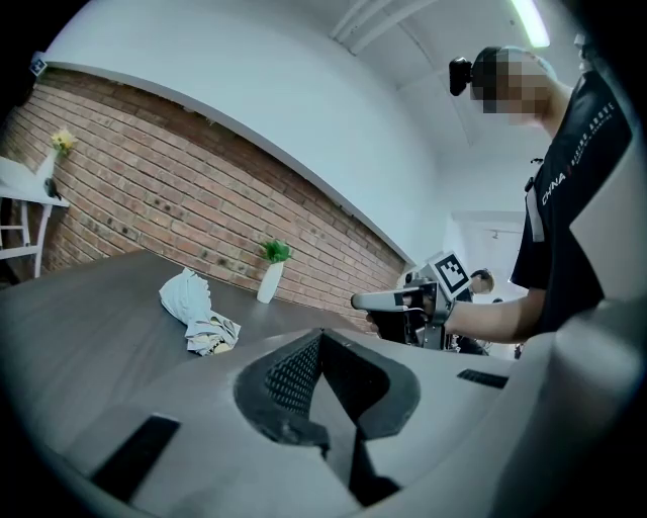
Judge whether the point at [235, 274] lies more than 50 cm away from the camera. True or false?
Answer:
true
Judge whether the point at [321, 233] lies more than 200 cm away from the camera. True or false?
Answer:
false
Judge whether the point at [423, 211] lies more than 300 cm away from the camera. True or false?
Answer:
false
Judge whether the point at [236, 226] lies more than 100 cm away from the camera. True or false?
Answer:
false
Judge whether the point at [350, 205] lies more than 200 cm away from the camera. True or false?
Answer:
false
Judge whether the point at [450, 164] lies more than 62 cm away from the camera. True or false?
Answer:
true
